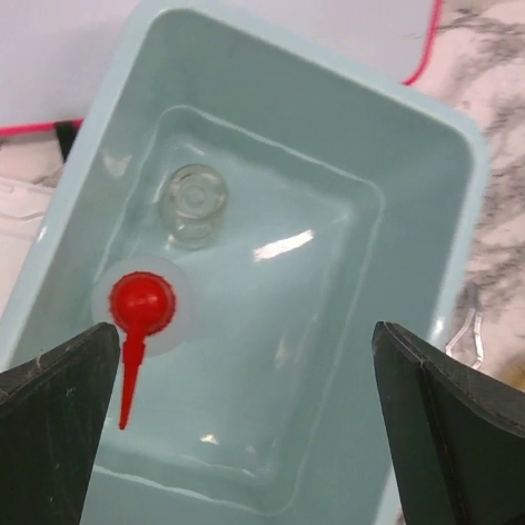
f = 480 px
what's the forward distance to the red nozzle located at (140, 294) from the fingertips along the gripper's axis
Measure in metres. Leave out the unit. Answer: 0.06
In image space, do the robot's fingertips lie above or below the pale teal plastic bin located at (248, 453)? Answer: above
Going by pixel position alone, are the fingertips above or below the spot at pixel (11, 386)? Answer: above
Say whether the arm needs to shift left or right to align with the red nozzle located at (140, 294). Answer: left
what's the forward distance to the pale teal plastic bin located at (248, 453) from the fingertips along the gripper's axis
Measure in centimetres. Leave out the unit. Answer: 5
